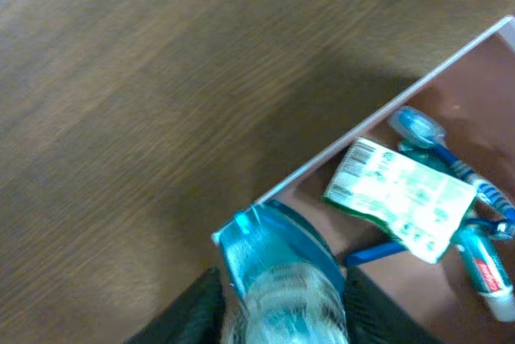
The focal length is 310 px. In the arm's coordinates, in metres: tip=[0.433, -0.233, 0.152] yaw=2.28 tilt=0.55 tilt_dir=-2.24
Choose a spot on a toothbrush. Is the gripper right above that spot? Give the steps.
Toothbrush: pixel (411, 122)
Going straight down, the gripper lands at: (306, 230)
Error right in the image: about 0.076 m
Error up in the image: about 0.080 m
Image right, in the arm's axes = (cos(yaw), sin(yaw)) = (cos(2.28), sin(2.28)) = (-0.651, 0.759)
Image up, in the arm's axes = (-sin(yaw), cos(yaw)) = (-0.759, -0.651)
Move = error right * image right + error up * image up = 0.076 * (-0.651, 0.759) + 0.080 * (-0.759, -0.651) = (-0.110, 0.006) m
New position = tip + move = (0.433, -0.233) + (-0.110, 0.006) = (0.323, -0.227) m
Length of the move = sqrt((-0.110)^2 + 0.006^2) = 0.110 m
Lined up (within 0.02 m)? 0.110 >= 0.02, so no
